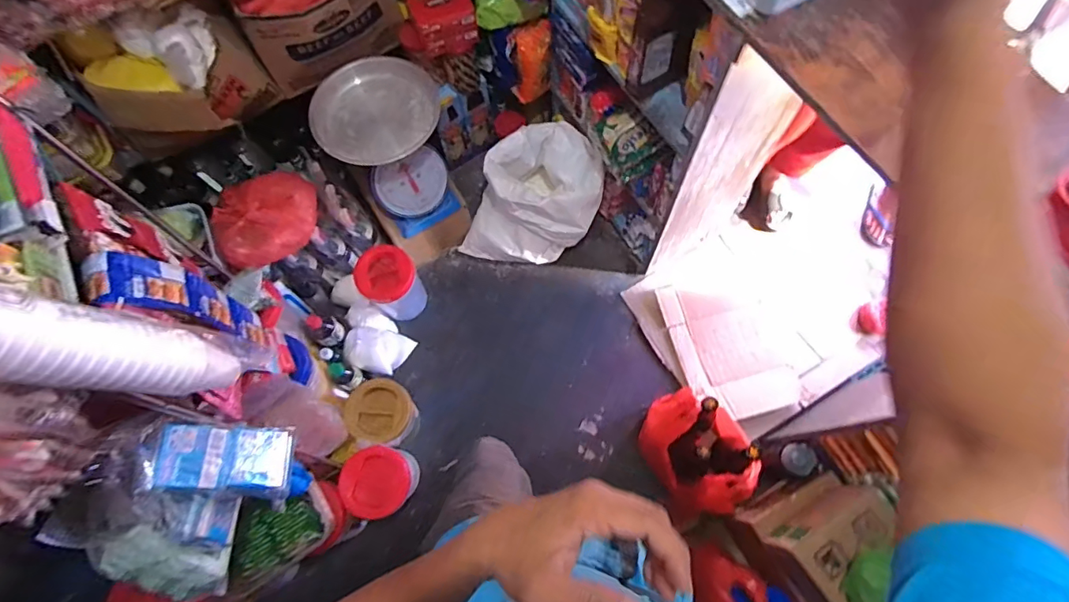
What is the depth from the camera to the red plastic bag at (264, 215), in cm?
131.5
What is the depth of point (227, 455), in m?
0.80
